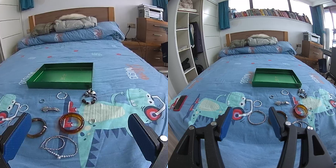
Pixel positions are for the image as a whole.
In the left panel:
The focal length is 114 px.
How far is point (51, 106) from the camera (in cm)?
38.9
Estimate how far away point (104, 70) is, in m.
0.615
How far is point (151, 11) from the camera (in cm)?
138.4
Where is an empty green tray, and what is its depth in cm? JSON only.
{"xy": [58, 84], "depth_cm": 46.8}
